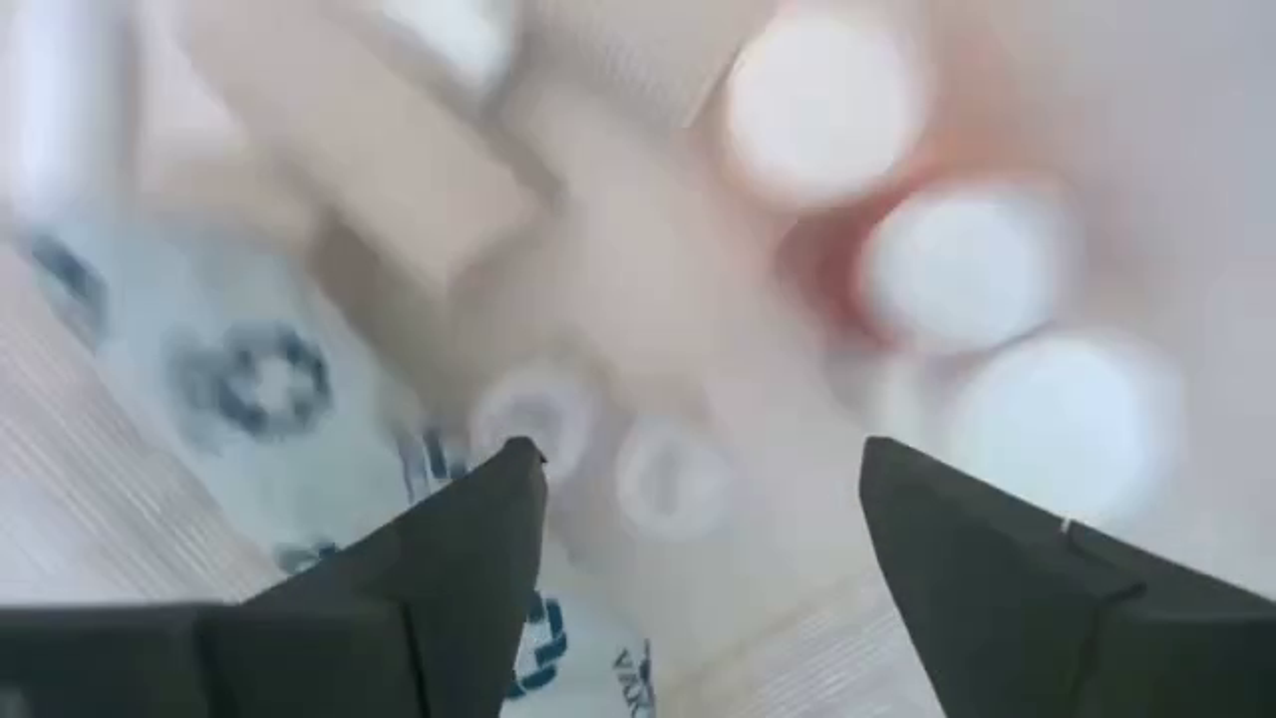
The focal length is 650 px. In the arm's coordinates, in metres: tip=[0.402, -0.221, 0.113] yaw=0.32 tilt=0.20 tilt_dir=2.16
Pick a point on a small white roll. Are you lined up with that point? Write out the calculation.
Small white roll: at (826, 110)
Going straight down, the gripper lands at: (689, 358)
Error right in the image ≈ 0.029 m
Error up in the image ≈ 0.067 m
Image right, in the arm's axes = (cos(yaw), sin(yaw)) = (cos(0.32), sin(0.32)) = (0.949, 0.315)
Image up, in the arm's axes = (-sin(yaw), cos(yaw)) = (-0.315, 0.949)
Move = error right · image right + error up · image up = 0.029 · (0.949, 0.315) + 0.067 · (-0.315, 0.949) = (0.006, 0.073) m
New position = tip + move = (0.402, -0.221) + (0.006, 0.073) = (0.408, -0.148) m
Distance to move = √(0.006² + 0.073²) = 0.073 m
Lined up (within 0.02 m)? 0.073 ≥ 0.02, so no
